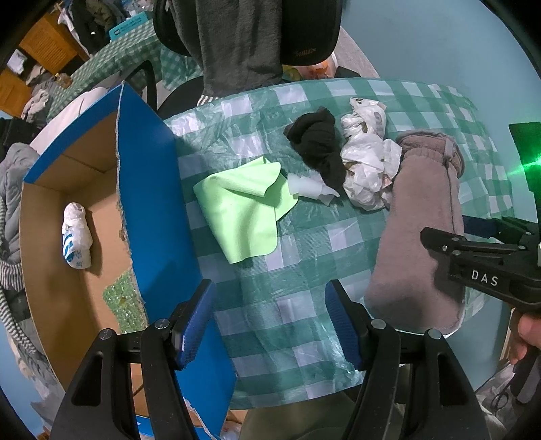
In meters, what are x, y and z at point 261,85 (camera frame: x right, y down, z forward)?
(-0.020, -0.360, 0.435)

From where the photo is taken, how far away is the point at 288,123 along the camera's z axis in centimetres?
21.8

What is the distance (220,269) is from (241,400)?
175 millimetres

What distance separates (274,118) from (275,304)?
20.7 cm

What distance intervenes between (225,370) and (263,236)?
0.147m

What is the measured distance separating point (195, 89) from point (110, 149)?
43.0 cm

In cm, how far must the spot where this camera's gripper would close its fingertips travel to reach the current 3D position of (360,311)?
6.3

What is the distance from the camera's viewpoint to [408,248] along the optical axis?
0.531ft

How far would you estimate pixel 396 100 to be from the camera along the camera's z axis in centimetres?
21.7

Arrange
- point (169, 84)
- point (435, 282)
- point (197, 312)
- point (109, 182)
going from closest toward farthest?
point (197, 312) → point (435, 282) → point (109, 182) → point (169, 84)

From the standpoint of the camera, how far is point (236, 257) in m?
0.189

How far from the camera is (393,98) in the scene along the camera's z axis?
218 millimetres

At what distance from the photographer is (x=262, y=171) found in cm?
20.1

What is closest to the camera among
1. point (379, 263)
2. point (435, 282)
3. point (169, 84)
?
point (435, 282)

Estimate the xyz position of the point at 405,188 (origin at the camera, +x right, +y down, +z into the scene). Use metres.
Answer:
(0.136, -0.039, 0.172)

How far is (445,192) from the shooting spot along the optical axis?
0.149 meters

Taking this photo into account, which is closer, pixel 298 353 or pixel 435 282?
pixel 435 282

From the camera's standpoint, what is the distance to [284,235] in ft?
0.684

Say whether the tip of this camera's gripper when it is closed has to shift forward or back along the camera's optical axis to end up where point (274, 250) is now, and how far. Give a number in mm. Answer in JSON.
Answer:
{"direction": "forward", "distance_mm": 77}

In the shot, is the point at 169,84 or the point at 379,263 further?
the point at 169,84

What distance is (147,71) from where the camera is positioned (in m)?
0.393

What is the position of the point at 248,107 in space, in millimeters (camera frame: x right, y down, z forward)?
(-25, -147, 222)

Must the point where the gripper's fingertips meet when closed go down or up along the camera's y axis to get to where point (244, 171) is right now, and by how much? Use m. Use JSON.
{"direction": "up", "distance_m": 0.091}

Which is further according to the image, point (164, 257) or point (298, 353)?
point (298, 353)

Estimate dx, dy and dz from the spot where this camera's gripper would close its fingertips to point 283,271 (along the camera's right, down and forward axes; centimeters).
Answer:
(1.4, 0.9, 7.5)

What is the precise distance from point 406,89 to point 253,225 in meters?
0.316

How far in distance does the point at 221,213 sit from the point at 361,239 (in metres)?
0.146
